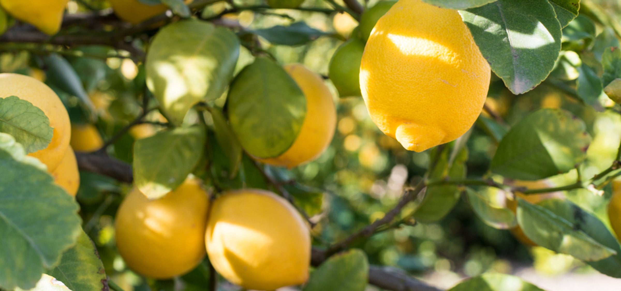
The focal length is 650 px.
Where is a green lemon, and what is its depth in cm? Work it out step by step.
Pixel: (347, 67)
Opposite edges: (343, 96), (351, 38)
Apparent size = sqrt((351 - 343)**2 + (96 - 38)**2) = 59 px
Physical size ~ 4.1 cm
Depth = focal length * physical size / apparent size = 650 * 4.1 / 59 = 45.2 cm
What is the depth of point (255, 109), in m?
0.456
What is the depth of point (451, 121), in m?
0.344
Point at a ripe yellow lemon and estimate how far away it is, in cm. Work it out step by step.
Pixel: (312, 122)
Opposite edges: (302, 163), (317, 75)
Apparent size = sqrt((317 - 302)**2 + (163 - 75)**2) = 89 px
Physical size ~ 7.0 cm
Depth = focal length * physical size / apparent size = 650 * 7.0 / 89 = 51.1 cm
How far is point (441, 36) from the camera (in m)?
0.337
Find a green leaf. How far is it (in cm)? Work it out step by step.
Pixel: (190, 66)
Opposite edges: (160, 103), (221, 27)
Apparent size = sqrt((221 - 160)**2 + (103 - 27)**2) = 97 px
Physical size ~ 6.3 cm
Depth = focal length * physical size / apparent size = 650 * 6.3 / 97 = 42.2 cm
